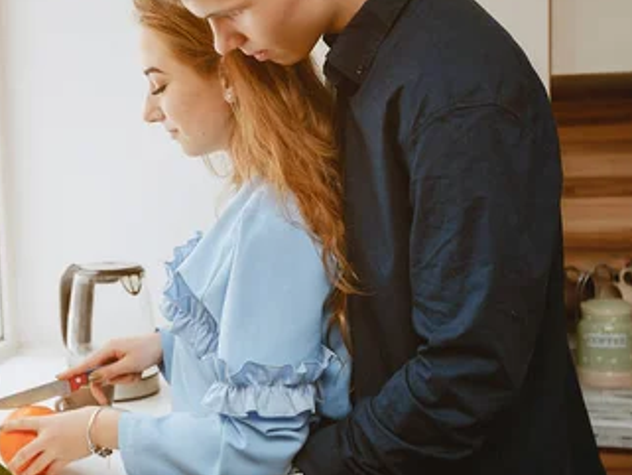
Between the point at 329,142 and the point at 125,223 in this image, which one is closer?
the point at 329,142

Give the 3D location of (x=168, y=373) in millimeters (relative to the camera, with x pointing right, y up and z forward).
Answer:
(-228, -210, 1382)

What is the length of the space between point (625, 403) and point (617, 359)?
0.10m

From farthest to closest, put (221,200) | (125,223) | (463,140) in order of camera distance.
(125,223), (221,200), (463,140)

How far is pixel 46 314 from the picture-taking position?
6.48 feet

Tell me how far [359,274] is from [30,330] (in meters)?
1.22

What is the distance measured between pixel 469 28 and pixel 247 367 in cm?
43

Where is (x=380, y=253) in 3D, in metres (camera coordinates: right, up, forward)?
(0.07, -0.02, 0.97)

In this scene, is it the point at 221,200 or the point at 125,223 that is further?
the point at 125,223

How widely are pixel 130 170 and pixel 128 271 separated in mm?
327

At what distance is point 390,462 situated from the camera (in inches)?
37.8

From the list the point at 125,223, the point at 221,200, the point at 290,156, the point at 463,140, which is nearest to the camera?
the point at 463,140

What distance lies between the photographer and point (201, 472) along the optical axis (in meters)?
1.00

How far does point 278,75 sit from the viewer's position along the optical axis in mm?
1106

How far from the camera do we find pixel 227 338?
3.24 ft

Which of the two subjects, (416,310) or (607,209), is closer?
(416,310)

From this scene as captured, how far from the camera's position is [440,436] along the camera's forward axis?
94 cm

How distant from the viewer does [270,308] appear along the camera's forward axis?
99 cm

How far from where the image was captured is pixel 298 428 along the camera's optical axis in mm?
1005

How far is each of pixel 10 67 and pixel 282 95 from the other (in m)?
1.06

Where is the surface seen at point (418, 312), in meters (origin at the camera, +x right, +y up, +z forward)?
(0.10, -0.08, 0.93)

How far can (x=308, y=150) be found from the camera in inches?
41.8

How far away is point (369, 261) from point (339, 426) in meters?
0.19
